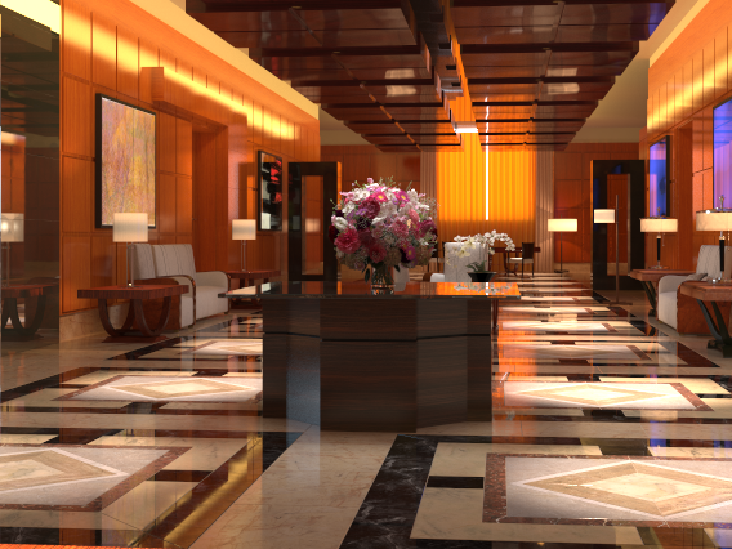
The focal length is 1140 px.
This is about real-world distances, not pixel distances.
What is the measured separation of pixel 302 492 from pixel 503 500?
82 centimetres

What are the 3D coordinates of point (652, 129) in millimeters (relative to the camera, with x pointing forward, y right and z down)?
(19303, 4878, -2468)

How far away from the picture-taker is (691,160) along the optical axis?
16.8m

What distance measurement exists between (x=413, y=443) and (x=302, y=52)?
9.17 metres

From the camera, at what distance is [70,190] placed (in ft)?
37.9

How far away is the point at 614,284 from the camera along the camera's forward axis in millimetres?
21771

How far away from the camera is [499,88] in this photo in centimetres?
1720

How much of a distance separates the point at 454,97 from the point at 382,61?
11302 millimetres

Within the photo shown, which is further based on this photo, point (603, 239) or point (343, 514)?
point (603, 239)

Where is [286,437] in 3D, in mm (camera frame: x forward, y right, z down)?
(5992, -413, 848)

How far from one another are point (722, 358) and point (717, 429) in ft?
12.2

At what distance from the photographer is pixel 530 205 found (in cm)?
3325

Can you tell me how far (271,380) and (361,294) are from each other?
3.14ft

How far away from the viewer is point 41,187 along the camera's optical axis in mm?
10719

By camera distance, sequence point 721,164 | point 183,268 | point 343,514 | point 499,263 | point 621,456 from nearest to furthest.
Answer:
1. point 343,514
2. point 621,456
3. point 721,164
4. point 183,268
5. point 499,263

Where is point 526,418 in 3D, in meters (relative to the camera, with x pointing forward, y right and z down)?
(6.61, 0.92, 0.83)

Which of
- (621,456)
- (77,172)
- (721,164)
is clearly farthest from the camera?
(721,164)

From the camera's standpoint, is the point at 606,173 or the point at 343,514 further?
the point at 606,173

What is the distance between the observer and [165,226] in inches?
585

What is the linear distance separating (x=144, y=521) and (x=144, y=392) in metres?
3.52

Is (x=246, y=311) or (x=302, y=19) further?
(x=246, y=311)

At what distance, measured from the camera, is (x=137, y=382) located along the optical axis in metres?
8.24

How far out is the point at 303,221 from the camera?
22.6 metres
